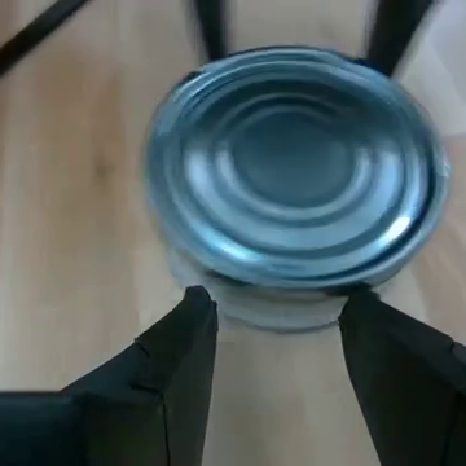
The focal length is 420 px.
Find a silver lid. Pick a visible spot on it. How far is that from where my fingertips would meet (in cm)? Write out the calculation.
Where the fingertips would meet: at (277, 310), depth ≈ 11.0 cm
Silver lid: at (299, 168), depth ≈ 11.0 cm
Ahead = object depth - fingertip depth = 11.0 - 11.0 = 0.0 cm
Right of the fingertips ≈ 0.6 cm
Down from the fingertips ≈ -3.7 cm
Total distance = √(ahead² + right² + down²) = √(0.0² + 0.6² + (-3.7)²) = 3.7 cm
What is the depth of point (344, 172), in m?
0.11
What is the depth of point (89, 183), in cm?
15.2
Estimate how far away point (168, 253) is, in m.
0.14
